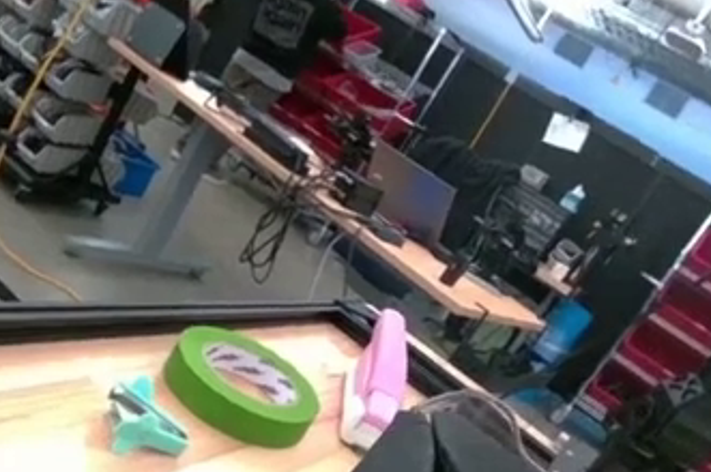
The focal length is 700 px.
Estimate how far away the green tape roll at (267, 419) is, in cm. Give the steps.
Actual size: about 11.2 cm
Opposite edges: (174, 350), (308, 426)
Size in pixels = sqrt((308 - 174)^2 + (426 - 350)^2) = 154 px
Distance from the camera = focal length * actual size / size in pixels = 700 * 11.2 / 154 = 50.9 cm
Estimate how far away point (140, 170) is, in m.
3.514
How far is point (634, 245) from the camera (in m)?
4.632
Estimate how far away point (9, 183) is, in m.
2.964
